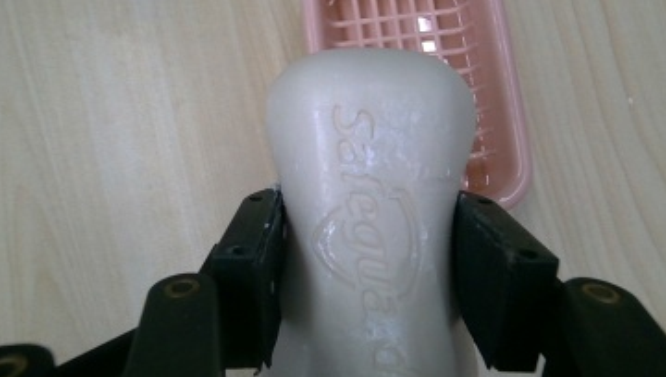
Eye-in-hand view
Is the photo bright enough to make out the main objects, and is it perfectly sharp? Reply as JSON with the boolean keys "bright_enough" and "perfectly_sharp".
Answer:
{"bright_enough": true, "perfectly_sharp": false}
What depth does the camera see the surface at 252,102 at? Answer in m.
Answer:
0.196 metres.
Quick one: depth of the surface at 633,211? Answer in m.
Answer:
0.198 metres.
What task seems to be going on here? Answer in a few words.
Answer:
Gripping a bar of soap
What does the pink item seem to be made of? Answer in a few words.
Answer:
Plastic
